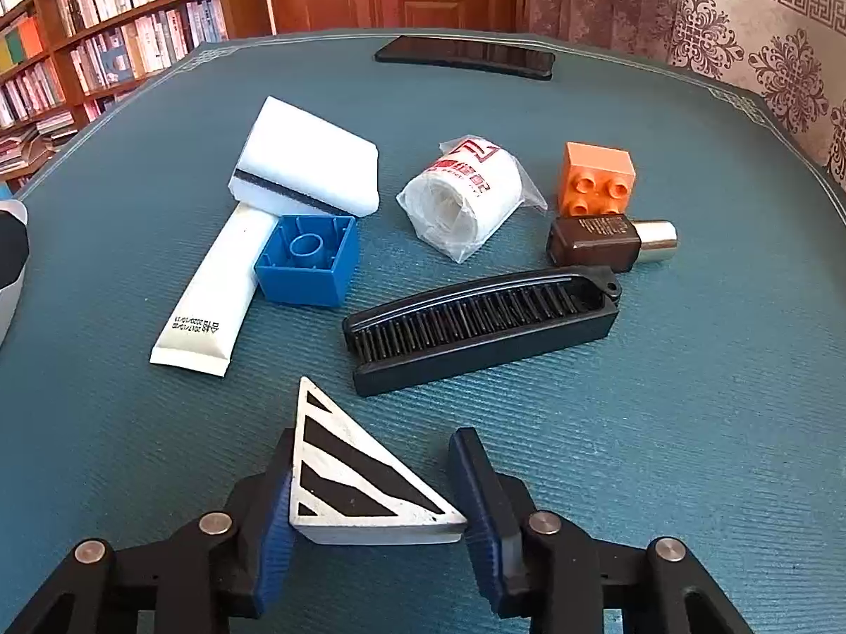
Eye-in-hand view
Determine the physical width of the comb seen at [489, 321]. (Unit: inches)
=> Approximately 1.2 inches.
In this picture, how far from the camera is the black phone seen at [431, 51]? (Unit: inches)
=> Approximately 13.4 inches.
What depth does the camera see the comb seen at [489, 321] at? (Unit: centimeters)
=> Approximately 14.0 centimeters.
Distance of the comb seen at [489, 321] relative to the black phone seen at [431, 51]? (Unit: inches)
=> It comes to 12.8 inches.
